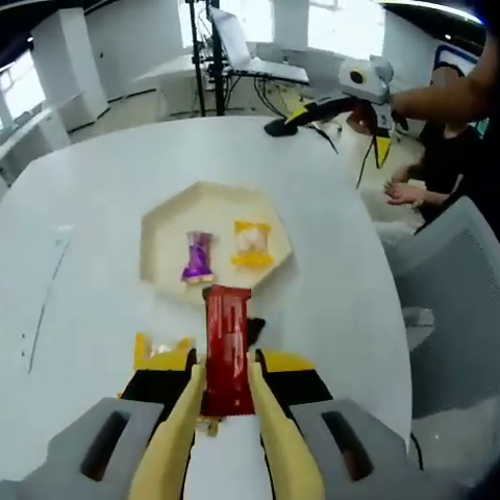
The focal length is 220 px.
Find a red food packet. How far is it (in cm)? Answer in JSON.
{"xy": [226, 336], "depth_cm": 13.6}
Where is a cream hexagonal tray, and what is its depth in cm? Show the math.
Position in the image: (157, 234)
Endpoints: (140, 259), (280, 219)
Span in the image = √((280 − 140)² + (259 − 219)²) = 146 px
True span ≈ 20.2 cm
Distance from the camera = focal length × true span / span in the image = 220 × 20.2 / 146 = 30.4 cm
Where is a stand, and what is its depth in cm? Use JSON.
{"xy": [218, 65], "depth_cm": 59.5}
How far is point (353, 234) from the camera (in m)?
0.317
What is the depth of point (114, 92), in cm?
316.4
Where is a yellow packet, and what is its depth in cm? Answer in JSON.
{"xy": [251, 244], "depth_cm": 29.3}
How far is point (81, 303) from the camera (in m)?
0.280
